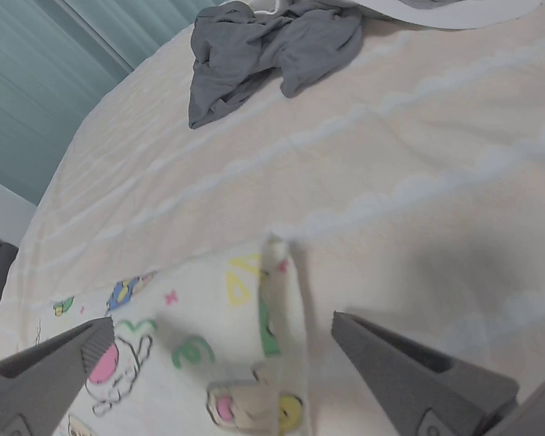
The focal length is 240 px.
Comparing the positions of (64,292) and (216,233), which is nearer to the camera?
(216,233)

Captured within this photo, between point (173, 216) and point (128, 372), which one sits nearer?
point (128, 372)

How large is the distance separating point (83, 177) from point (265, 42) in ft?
1.567

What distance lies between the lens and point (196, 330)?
0.097 metres

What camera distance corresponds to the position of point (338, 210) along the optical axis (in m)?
0.145

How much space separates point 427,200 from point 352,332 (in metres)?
0.084

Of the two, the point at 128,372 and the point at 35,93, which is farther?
the point at 35,93

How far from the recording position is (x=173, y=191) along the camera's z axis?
229mm

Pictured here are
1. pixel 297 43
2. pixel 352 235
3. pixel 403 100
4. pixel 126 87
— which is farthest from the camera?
pixel 126 87

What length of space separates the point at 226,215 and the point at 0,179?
7.854 ft

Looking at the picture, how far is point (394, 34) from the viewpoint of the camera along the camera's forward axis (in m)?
0.194

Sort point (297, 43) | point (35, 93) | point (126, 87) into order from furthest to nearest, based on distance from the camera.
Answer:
point (35, 93) → point (126, 87) → point (297, 43)

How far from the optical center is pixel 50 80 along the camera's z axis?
849mm

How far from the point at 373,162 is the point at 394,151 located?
16 mm

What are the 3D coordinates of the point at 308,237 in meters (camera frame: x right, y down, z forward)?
(0.022, 0.012, 0.144)

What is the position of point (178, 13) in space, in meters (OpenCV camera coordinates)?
(-0.423, -1.050, 0.888)

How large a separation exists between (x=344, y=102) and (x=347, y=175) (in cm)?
7.4

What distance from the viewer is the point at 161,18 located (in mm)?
877

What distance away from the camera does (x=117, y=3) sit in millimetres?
726

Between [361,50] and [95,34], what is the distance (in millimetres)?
1397

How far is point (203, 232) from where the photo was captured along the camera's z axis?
183 mm

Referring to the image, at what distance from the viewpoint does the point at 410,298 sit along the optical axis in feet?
0.353

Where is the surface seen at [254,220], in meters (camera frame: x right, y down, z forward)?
(-0.012, 0.002, 0.167)
